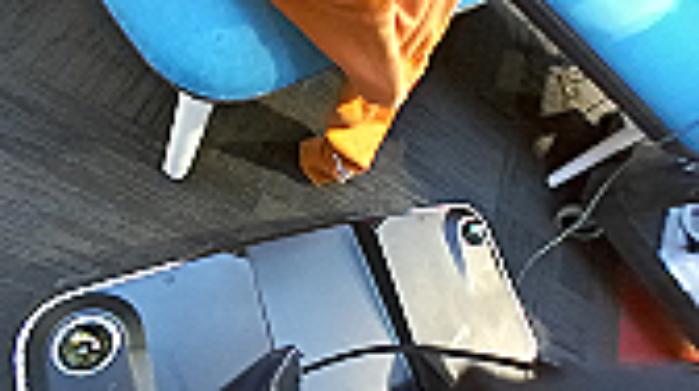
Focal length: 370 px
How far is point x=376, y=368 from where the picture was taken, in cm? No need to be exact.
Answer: around 52 cm
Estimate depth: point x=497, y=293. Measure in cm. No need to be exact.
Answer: around 65 cm
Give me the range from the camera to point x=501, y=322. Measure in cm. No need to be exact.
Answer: around 63 cm
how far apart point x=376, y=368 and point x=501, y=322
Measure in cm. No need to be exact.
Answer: around 25 cm
